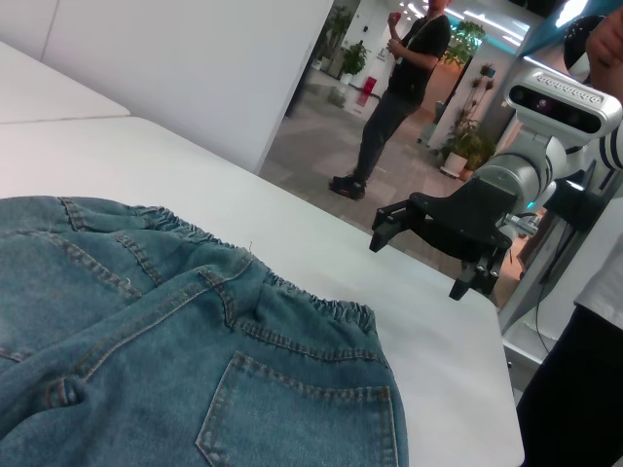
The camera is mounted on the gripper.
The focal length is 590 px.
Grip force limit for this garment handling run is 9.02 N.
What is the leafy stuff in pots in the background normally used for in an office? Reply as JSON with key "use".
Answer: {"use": "decoration"}
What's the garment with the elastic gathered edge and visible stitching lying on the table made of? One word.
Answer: Denim
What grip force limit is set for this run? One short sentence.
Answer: The grip force limit is 9.02 N.
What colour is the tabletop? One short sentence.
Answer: The tabletop is white.
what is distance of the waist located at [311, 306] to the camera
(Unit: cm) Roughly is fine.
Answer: Close to 48 cm.
